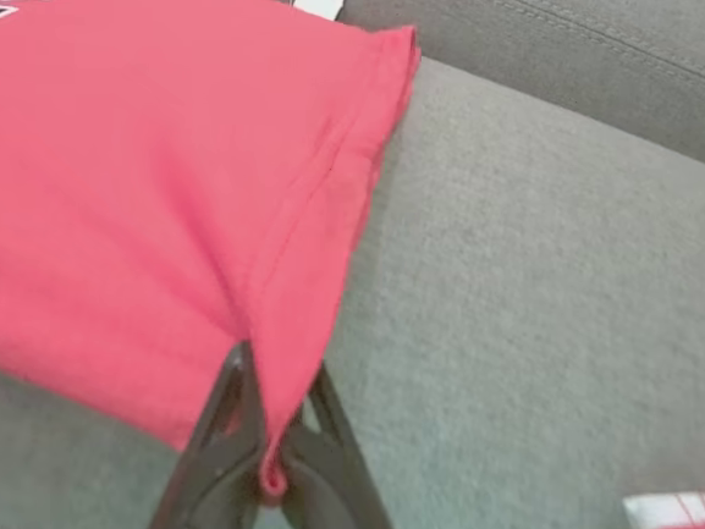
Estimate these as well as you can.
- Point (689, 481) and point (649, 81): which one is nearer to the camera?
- Point (689, 481) is nearer.
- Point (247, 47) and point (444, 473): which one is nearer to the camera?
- Point (444, 473) is nearer.
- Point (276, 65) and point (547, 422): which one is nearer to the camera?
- Point (547, 422) is nearer.
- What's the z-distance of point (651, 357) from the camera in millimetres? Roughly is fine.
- Looks like 208 mm.
